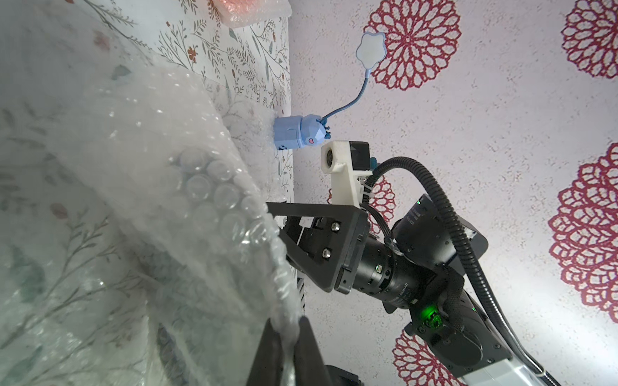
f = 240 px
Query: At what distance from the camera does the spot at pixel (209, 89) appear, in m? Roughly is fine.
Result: About 0.25 metres.
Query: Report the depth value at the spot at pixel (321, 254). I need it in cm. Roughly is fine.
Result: About 19 centimetres.
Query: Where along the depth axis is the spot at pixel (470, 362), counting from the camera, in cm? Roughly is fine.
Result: About 24 centimetres.
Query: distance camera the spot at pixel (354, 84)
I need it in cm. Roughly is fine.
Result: About 62 centimetres.
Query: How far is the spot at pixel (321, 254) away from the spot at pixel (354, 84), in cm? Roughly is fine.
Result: About 53 centimetres.
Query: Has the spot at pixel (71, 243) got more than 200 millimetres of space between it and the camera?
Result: No.
